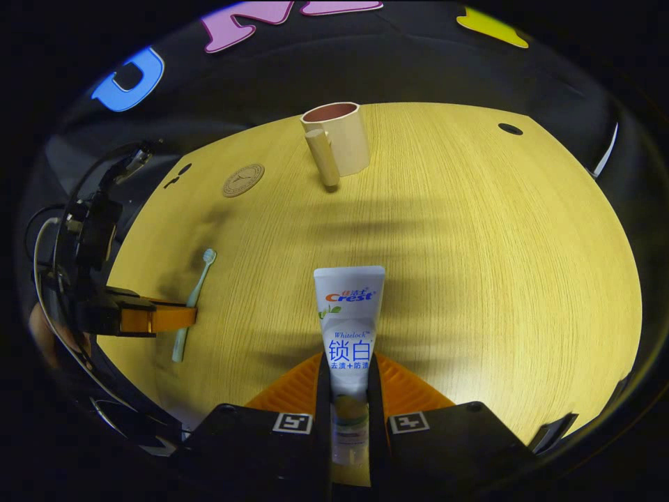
Question: Tell me the depth offset from pixel (409,325) to pixel (276,107). Use cm. Format: JSON
Answer: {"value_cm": 27.9}

Question: Looking from the camera, how much further away is pixel (364,161) than pixel (226,303) (cm)? Format: JSON
Answer: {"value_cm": 4.7}

Question: Any idea how far pixel (364,161) is from pixel (380,248) (cm)? Format: JSON
Answer: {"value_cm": 15.5}

Question: How far from pixel (395,210) is pixel (276,107) (cm)? Format: JSON
Answer: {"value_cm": 48.5}

Question: Depth check: is pixel (311,204) in front of pixel (380,248) from the camera's point of view? Format: JSON
Answer: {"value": false}

Question: So how far is pixel (226,303) from pixel (409,325) (cm)? Format: JSON
Answer: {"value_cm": 20.9}

